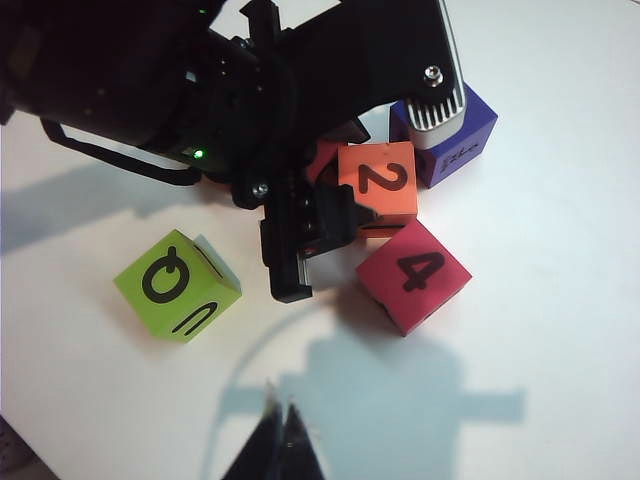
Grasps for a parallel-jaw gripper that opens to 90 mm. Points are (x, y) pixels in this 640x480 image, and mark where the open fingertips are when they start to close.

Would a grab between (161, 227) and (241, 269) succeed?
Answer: No

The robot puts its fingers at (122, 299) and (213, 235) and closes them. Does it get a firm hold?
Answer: Yes

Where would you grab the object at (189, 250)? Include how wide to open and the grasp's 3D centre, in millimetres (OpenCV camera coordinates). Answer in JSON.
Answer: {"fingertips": [[142, 326], [225, 254]], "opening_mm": 74, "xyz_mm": [-99, 36, 320]}

